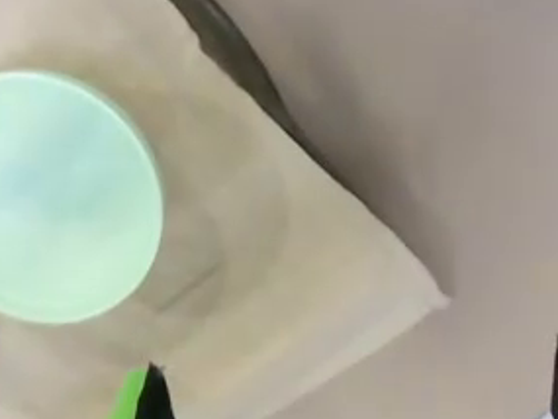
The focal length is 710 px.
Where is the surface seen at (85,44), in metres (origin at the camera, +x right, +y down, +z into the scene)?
(-0.089, -0.073, 0.309)

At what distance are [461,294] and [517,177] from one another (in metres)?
0.071

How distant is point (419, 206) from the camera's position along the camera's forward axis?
1.152 ft

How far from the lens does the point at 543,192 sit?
1.142ft

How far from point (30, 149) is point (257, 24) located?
11.6cm

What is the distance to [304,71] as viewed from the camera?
0.324 m

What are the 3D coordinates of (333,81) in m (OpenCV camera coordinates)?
(0.025, -0.059, 0.325)

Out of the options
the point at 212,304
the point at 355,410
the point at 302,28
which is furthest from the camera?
the point at 355,410

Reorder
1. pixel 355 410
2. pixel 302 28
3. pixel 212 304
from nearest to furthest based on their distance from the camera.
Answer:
pixel 302 28 < pixel 212 304 < pixel 355 410

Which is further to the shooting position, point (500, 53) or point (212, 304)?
point (212, 304)

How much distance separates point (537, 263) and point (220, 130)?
0.183m

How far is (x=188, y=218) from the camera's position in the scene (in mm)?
342

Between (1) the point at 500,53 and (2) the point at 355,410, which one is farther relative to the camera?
(2) the point at 355,410

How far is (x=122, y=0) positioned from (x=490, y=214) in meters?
0.208

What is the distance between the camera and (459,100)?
0.329 m

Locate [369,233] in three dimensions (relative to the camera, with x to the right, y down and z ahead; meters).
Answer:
(0.041, 0.012, 0.326)

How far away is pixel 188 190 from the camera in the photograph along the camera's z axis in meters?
0.336

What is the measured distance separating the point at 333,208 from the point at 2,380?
0.735 ft

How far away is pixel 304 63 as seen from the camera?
322 mm

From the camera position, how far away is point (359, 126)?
334 mm

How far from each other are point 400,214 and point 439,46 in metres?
0.086

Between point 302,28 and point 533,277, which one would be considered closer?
point 302,28

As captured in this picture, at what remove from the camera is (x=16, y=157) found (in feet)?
0.944
